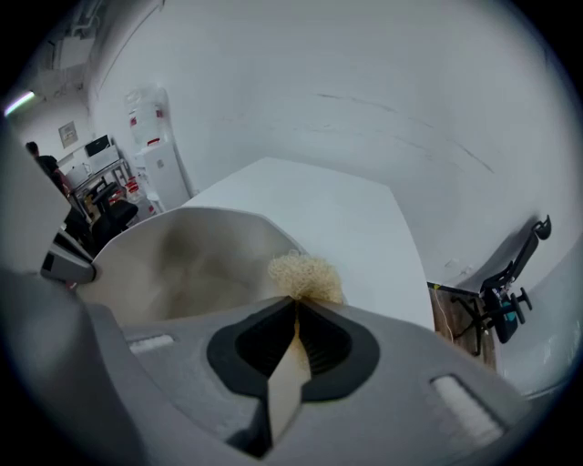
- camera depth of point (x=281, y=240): 14.4 centimetres
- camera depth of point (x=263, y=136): 65.2 centimetres
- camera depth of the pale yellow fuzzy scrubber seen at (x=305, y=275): 11.2 centimetres
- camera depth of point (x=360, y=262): 24.8 centimetres
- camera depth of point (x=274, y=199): 36.8 centimetres
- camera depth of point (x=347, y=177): 56.4 centimetres
